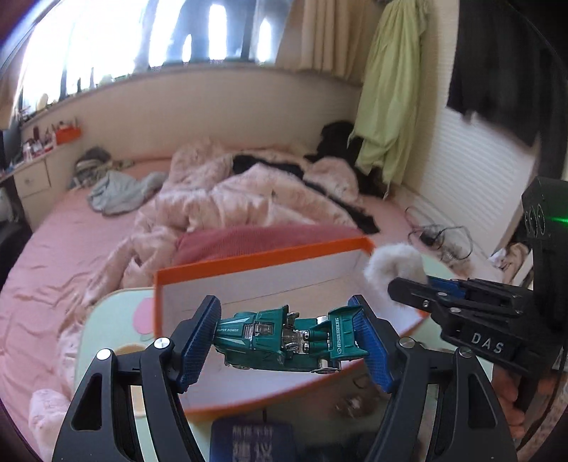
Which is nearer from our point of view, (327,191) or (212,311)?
(212,311)

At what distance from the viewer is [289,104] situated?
1115 mm

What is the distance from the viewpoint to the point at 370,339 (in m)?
0.080

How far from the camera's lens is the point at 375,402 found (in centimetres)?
15.2

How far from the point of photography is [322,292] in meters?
0.257

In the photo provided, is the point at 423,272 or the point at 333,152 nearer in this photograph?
the point at 423,272

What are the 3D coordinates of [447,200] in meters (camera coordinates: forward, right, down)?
(0.710, 0.682, -0.169)

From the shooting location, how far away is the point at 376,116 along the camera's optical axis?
0.786 metres

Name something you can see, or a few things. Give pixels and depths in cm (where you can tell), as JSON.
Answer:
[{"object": "pompom", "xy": [394, 265], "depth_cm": 14.7}, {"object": "orange box", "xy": [248, 260], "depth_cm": 20.5}, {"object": "blue tin", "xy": [251, 441]}, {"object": "green toy car", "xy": [289, 337], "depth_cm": 9.4}]

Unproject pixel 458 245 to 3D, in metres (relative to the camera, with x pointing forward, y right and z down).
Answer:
(0.657, 0.686, 0.014)

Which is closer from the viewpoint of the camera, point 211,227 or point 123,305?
point 123,305

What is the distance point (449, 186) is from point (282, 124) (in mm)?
975

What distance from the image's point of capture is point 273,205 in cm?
50.9

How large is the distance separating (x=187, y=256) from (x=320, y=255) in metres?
0.202

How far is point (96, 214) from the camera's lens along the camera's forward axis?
65.9 centimetres

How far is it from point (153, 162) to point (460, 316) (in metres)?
1.392

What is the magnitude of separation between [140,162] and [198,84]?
1.933 feet

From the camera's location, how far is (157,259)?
400 millimetres
